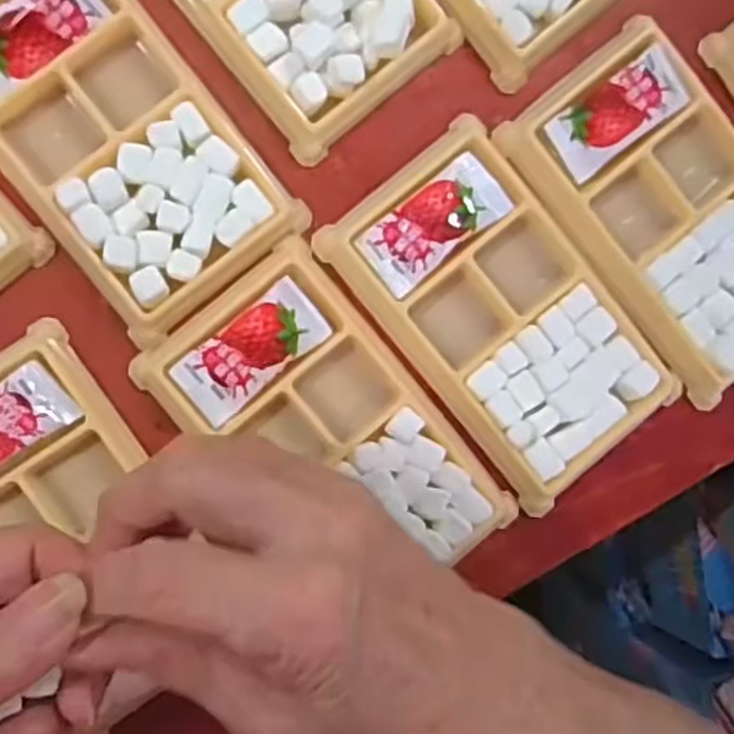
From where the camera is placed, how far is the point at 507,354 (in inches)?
12.75

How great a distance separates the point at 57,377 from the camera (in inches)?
11.74

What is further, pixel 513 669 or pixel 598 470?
pixel 598 470

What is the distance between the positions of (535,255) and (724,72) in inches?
4.18

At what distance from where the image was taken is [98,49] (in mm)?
305

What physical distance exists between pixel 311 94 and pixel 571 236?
0.114 meters

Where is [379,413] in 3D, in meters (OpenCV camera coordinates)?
(0.004, 0.018, 0.321)

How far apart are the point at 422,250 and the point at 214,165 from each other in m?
0.083

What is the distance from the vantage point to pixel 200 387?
1.008 feet

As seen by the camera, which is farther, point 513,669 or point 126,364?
point 126,364

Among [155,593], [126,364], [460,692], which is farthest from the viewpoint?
[126,364]

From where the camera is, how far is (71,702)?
229 mm

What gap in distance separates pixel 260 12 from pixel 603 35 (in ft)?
0.451

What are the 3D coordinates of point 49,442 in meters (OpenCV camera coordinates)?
(-0.114, 0.028, 0.297)

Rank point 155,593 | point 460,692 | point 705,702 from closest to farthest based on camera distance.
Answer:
point 155,593, point 460,692, point 705,702

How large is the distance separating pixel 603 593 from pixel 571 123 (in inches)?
23.31

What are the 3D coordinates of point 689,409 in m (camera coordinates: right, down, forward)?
(0.130, 0.018, 0.344)

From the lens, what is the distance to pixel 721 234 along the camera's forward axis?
1.108 ft

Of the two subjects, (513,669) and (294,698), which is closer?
(294,698)

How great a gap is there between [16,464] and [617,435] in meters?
0.227

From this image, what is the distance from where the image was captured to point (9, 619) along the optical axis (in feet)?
0.696

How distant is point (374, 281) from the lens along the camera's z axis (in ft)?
1.041

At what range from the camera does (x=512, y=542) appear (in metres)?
0.334
